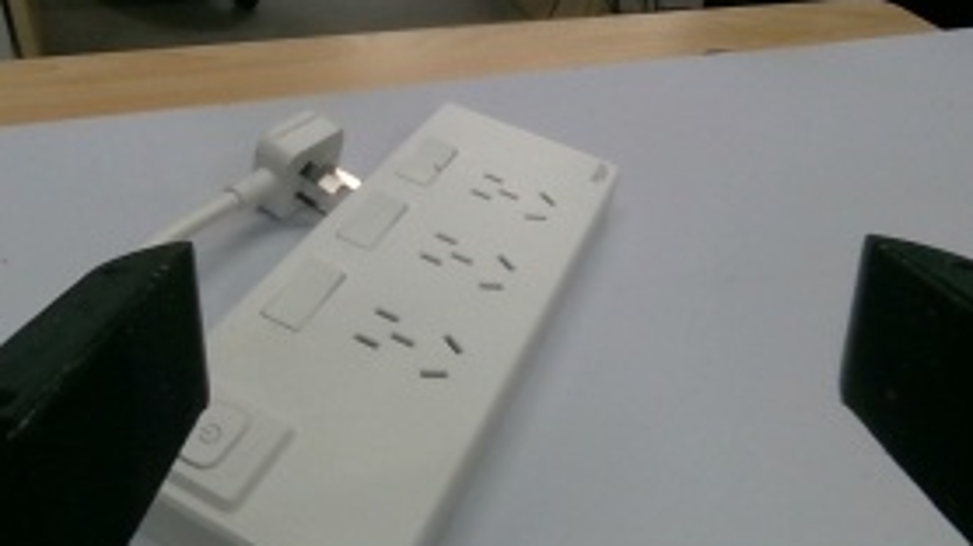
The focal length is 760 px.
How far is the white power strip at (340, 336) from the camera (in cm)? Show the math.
True size ≈ 8.4 cm
Endpoints: (254, 293), (494, 415)
Size in the image = √((494 - 254)² + (415 - 293)²) = 269 px
Depth = focal length × true size / size in the image = 760 × 8.4 / 269 = 23.7 cm
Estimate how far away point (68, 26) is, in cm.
165.8
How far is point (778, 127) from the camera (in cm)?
42.3
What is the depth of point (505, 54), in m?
0.49
